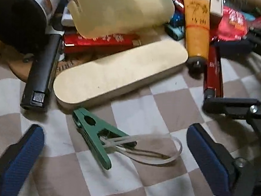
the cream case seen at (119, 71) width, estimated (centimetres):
4
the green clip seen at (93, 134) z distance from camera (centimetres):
12
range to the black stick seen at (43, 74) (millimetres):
134
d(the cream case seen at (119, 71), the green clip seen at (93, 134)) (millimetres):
56
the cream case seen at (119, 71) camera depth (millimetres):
147
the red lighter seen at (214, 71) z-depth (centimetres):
16
